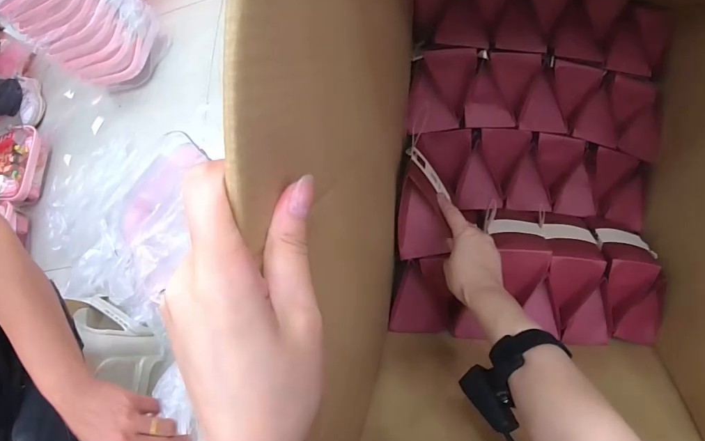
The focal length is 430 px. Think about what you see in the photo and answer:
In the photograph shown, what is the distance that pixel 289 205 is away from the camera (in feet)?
0.591

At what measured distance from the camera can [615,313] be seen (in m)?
0.508

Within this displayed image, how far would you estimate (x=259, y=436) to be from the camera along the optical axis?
0.506 feet

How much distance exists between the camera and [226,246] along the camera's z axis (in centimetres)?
15.0

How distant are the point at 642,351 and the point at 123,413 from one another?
66.2 cm

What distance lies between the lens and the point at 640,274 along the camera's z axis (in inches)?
18.83

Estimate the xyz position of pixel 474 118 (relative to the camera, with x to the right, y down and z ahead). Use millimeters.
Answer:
(180, -157, 615)

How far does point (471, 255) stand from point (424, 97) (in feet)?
0.958

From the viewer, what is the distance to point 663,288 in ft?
1.622

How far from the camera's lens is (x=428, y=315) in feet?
1.910

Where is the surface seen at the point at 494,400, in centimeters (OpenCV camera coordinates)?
(12.5, 16.1, 34.5)

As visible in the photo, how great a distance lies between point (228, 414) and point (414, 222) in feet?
1.325

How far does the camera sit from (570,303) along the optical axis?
20.69 inches

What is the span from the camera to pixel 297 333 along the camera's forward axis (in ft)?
0.534

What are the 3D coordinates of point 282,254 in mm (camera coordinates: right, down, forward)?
(-29, 14, 174)
